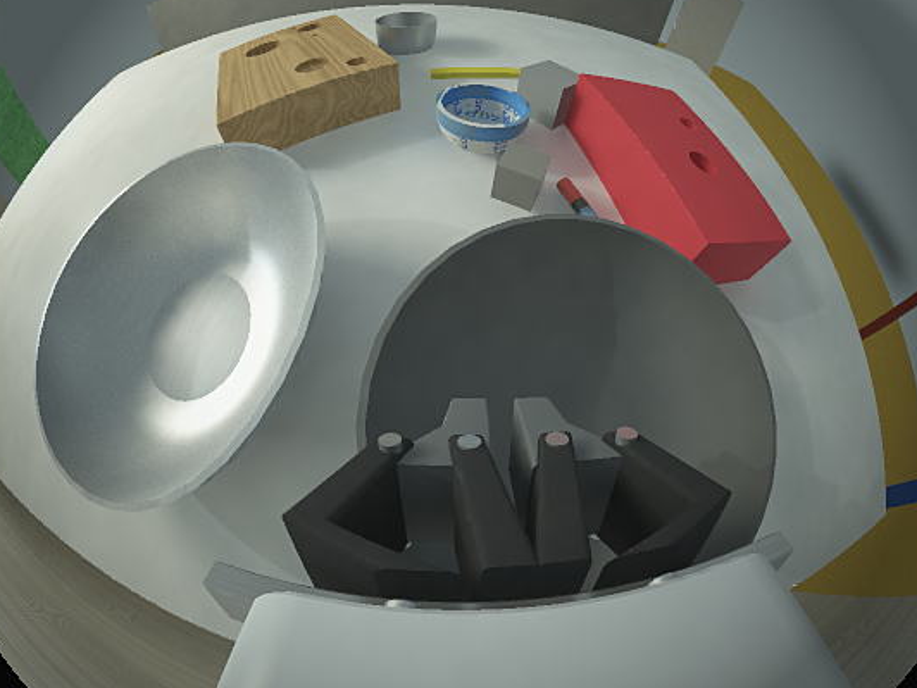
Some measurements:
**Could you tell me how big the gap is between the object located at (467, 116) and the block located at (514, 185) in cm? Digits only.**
1.2

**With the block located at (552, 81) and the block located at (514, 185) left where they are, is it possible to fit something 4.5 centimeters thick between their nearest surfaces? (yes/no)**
Yes

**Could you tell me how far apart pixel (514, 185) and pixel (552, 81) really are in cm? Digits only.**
11.1

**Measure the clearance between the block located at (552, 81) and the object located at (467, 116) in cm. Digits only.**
2.2

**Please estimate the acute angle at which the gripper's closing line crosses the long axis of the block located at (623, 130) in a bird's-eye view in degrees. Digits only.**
79

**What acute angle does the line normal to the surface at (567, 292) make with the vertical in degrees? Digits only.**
38

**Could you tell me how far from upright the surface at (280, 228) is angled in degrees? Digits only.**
44

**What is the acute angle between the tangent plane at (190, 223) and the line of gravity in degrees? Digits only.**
48

